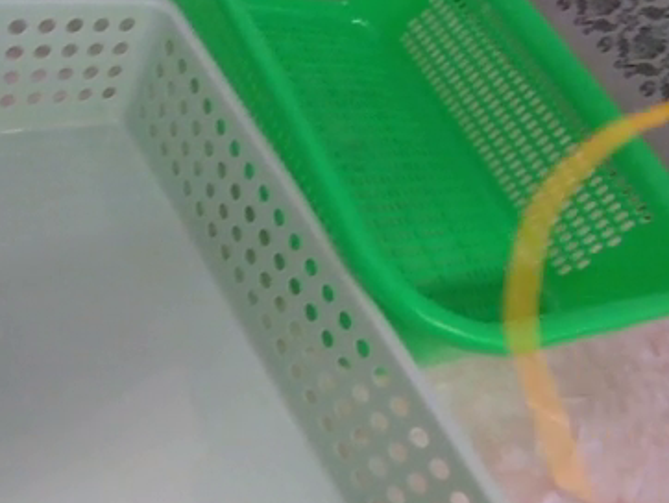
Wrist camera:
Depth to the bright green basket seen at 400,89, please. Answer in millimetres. Its depth is about 584 mm.
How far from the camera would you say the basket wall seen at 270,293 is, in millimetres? 354 mm.
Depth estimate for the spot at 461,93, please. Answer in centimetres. Approximately 57.1 cm.
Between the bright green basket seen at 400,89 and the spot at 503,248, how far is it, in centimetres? ~15.4 cm
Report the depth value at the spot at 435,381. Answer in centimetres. Estimated at 42.0 cm.
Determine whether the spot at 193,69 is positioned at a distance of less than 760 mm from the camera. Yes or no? Yes.
